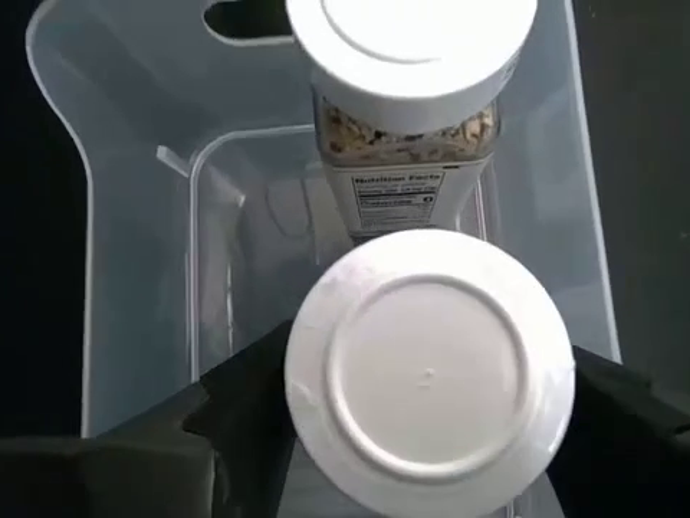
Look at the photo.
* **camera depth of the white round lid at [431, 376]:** 7 cm
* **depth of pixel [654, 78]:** 18 cm
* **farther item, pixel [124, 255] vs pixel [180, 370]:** pixel [180, 370]
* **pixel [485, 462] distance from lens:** 6 cm
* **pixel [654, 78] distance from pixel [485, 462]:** 19 cm
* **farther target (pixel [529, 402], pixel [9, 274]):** pixel [9, 274]
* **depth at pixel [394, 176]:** 10 cm
